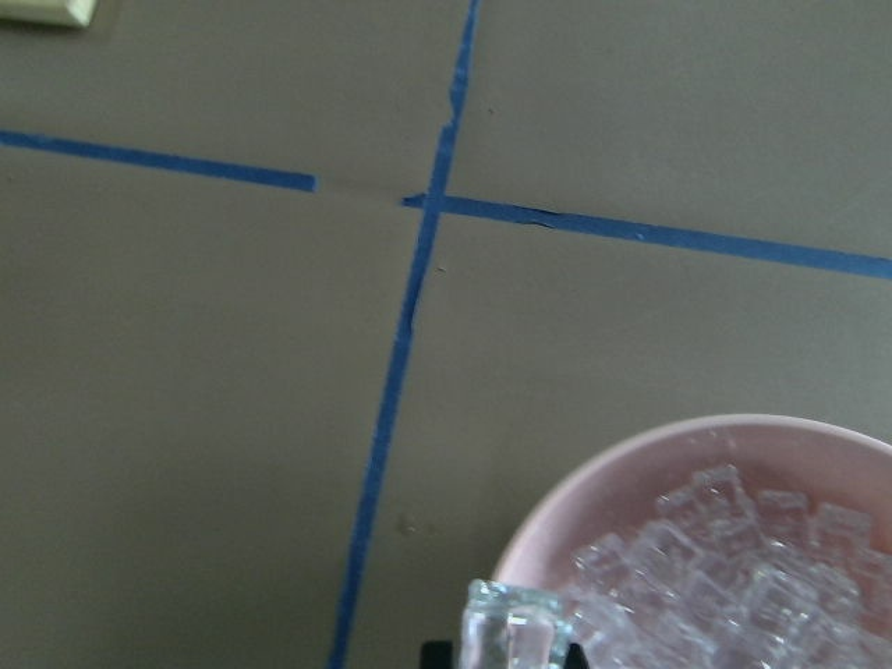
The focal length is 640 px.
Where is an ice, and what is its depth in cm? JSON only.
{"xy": [516, 627], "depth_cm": 14.7}
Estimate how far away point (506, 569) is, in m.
0.238
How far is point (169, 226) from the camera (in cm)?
38.8
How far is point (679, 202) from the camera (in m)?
0.342
